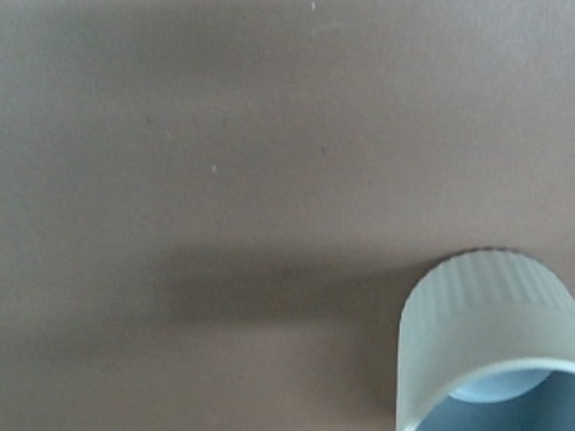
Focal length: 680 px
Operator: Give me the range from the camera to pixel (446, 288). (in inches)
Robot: 9.9 inches
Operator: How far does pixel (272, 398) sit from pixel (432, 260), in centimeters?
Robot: 9.7 centimeters
